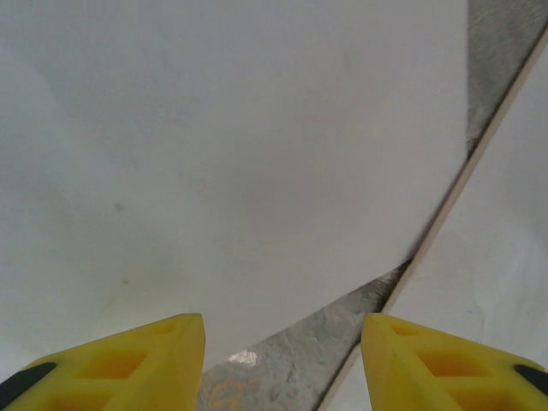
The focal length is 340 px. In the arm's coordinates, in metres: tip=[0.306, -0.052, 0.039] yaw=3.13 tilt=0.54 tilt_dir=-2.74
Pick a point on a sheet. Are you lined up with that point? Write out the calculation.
Sheet: at (231, 162)
Where the gripper would land: (243, 289)
Error right in the image ≈ -0.004 m
Error up in the image ≈ 0.044 m
Image right, in the arm's axes = (cos(yaw), sin(yaw)) = (cos(3.13), sin(3.13)) = (-1.000, 0.012)
Image up, in the arm's axes = (-sin(yaw), cos(yaw)) = (-0.012, -1.000)
Move = error right × image right + error up × image up = -0.004 × (-1.000, 0.012) + 0.044 × (-0.012, -1.000) = (0.003, -0.044) m
Goal = tip + move = (0.306, -0.052) + (0.003, -0.044) = (0.309, -0.096) m
Distance to move = √(0.003² + (-0.044)²) = 0.044 m
Lined up (within 0.02 m)? 0.044 ≥ 0.02, so no
